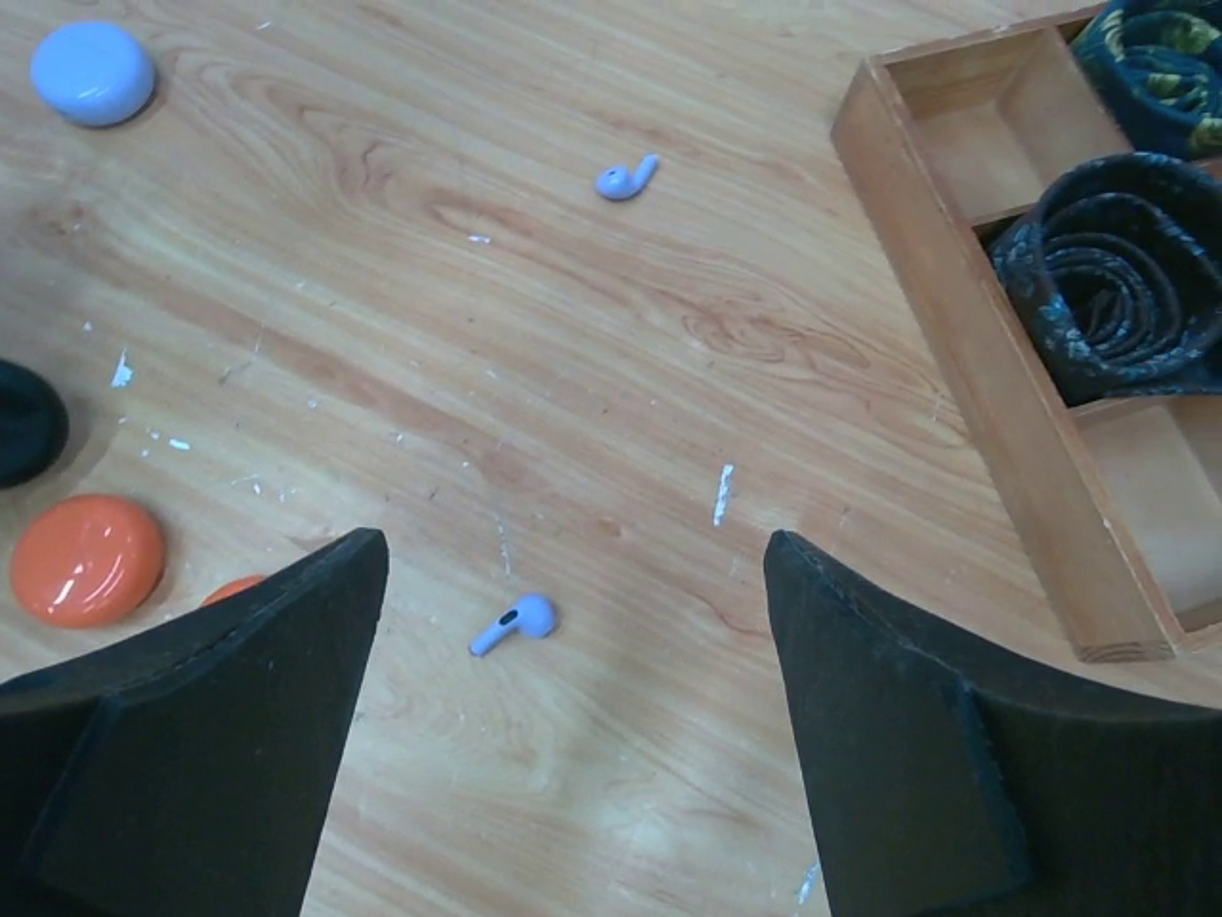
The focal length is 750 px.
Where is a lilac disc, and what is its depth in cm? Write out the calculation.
Pixel: (92, 73)
Opposite edges: (57, 109), (131, 35)
Span in the image = sqrt((131 - 57)^2 + (109 - 35)^2) = 105 px
Actual span ≈ 4.8 cm
Depth = focal length * actual span / span in the image = 750 * 4.8 / 105 = 34.3 cm
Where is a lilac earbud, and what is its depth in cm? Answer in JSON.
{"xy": [512, 623], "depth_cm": 27.1}
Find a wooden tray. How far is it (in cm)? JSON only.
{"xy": [955, 325], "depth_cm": 30.5}
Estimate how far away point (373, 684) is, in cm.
27.3
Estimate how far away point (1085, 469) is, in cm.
26.1
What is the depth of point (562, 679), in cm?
27.7
